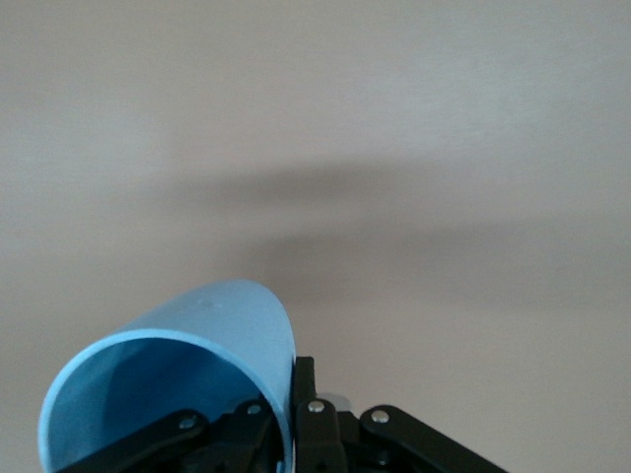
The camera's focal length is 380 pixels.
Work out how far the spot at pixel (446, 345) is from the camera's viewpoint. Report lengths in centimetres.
roughly 33.3 centimeters
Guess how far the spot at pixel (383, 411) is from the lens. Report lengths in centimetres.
roughly 11.1 centimeters
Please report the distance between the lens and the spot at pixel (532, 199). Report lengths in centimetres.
roughly 29.1 centimeters
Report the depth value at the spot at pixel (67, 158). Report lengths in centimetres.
roughly 35.6 centimeters
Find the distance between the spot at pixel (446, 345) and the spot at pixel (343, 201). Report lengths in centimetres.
roughly 15.5 centimeters
